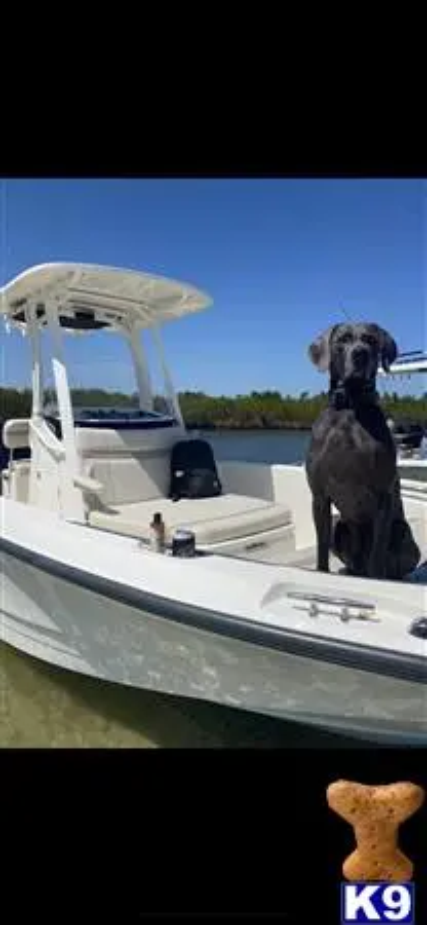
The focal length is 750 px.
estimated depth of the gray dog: 9.1 feet
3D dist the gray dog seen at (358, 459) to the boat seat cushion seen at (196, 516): 3.5 feet
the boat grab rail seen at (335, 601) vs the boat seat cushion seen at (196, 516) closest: the boat grab rail
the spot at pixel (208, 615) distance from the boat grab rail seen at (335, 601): 1.4 feet
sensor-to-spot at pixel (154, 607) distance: 8.9 feet
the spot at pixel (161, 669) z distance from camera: 9.4 feet
